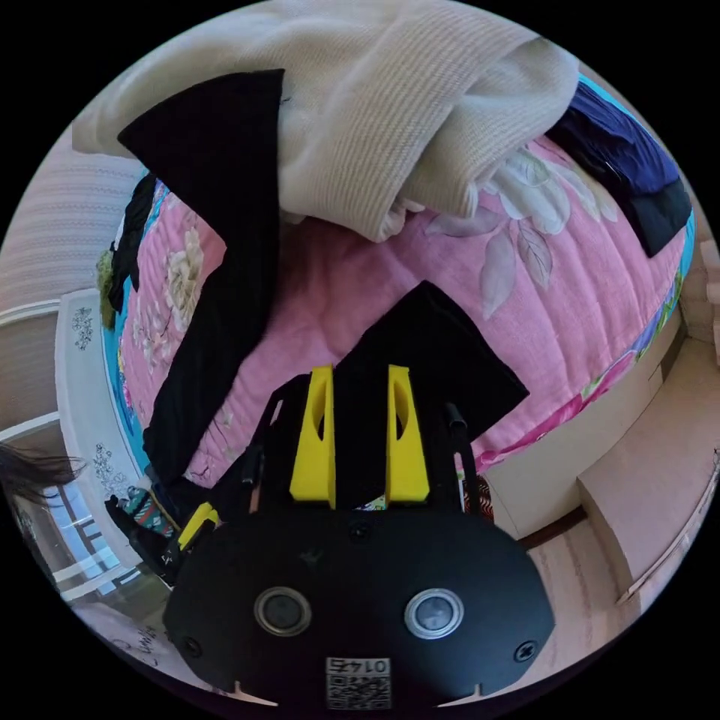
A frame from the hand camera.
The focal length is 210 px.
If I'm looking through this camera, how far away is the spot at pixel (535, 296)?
10.8 cm.
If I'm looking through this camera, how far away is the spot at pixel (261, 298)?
16.6 cm.
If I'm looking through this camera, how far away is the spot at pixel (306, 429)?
7.8 cm.
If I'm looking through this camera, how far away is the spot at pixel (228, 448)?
25.5 cm.
